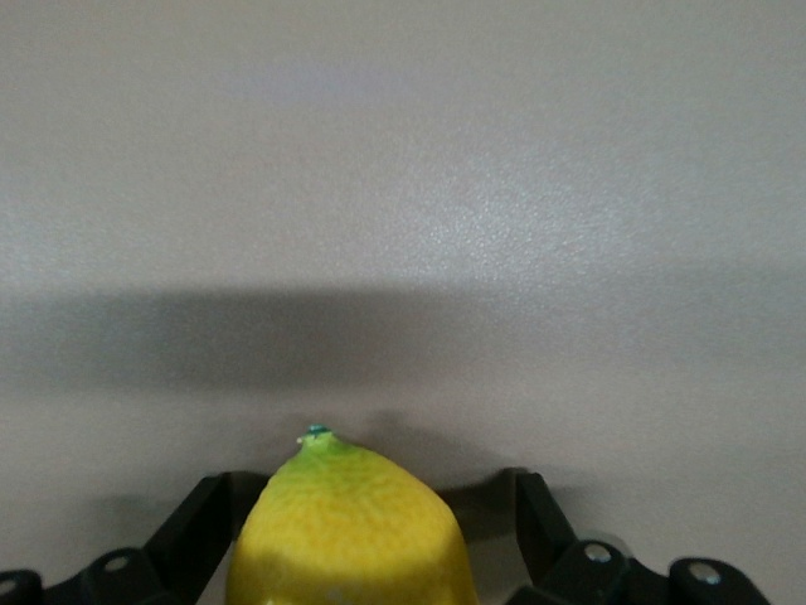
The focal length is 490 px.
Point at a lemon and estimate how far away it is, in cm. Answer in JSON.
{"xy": [343, 530], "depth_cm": 11.1}
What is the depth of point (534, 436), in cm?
14.7
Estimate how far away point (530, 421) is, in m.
0.146
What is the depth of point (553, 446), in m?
0.147
